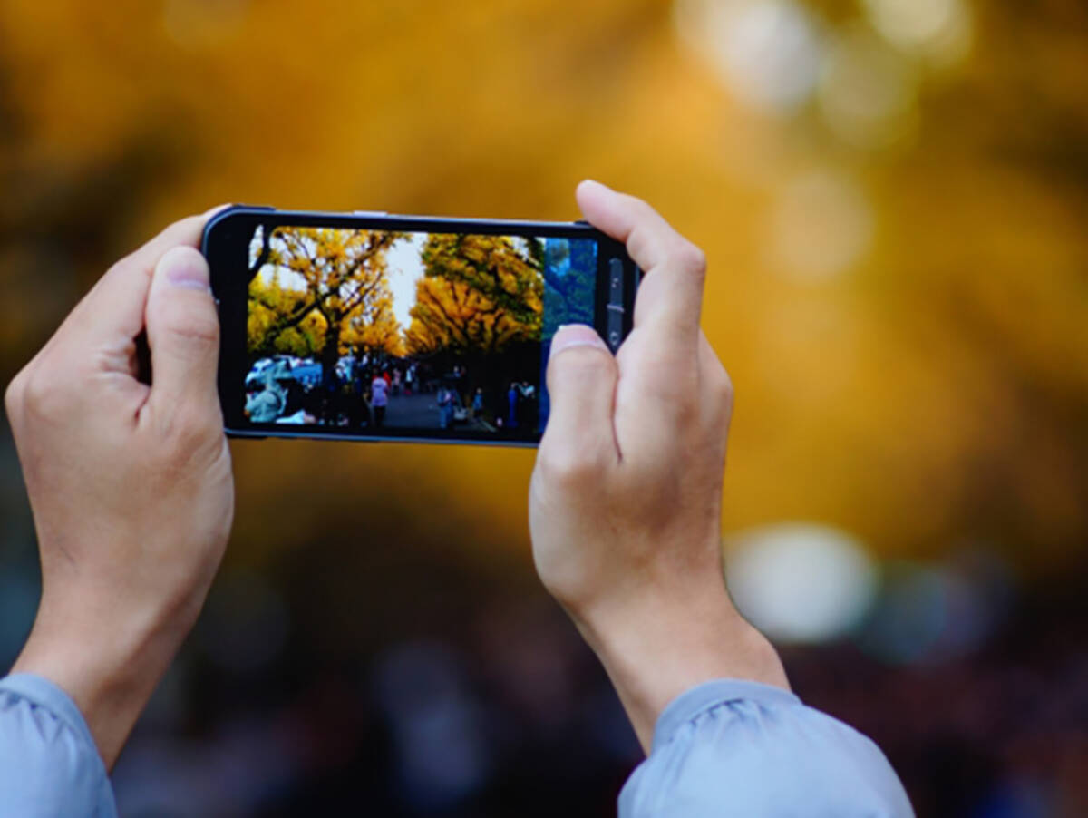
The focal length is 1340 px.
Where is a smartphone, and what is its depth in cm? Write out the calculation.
Location: (403, 321)
Endpoints: (223, 331), (631, 311)
Size in the image = √((631 - 223)² + (331 - 311)²) = 408 px
Actual size ≈ 14.2 cm
Depth = focal length × actual size / size in the image = 1340 × 14.2 / 408 = 46.6 cm
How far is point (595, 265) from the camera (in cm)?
44.7
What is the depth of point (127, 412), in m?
0.402
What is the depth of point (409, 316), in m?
0.481
